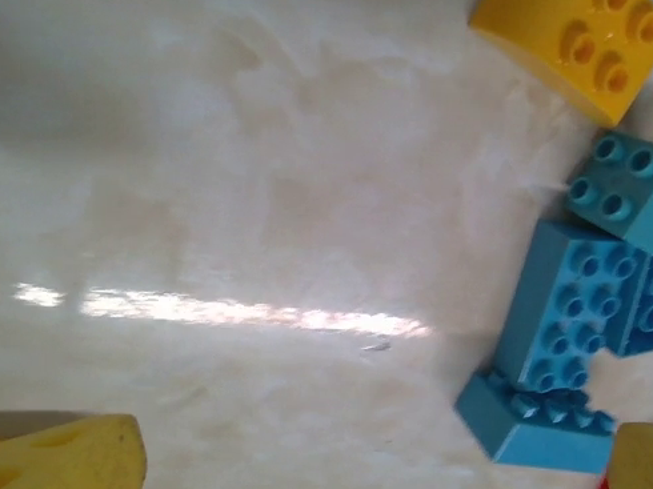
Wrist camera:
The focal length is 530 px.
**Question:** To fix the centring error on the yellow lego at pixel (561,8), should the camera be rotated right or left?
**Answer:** Right.

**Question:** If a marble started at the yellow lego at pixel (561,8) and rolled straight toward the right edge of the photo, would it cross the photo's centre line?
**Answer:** No.

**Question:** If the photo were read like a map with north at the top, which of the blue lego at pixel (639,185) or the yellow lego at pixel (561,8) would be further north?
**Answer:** The yellow lego.

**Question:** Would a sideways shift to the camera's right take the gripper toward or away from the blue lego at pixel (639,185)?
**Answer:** Toward.

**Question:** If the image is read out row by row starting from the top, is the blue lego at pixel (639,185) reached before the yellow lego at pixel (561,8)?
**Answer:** No.

